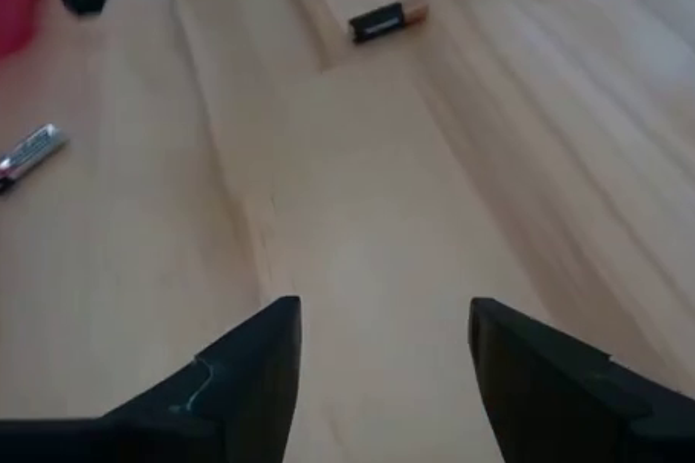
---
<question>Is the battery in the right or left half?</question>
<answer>Left.</answer>
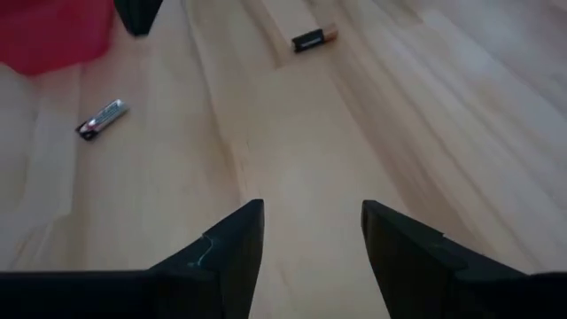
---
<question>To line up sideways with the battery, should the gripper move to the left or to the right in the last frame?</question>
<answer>Left.</answer>
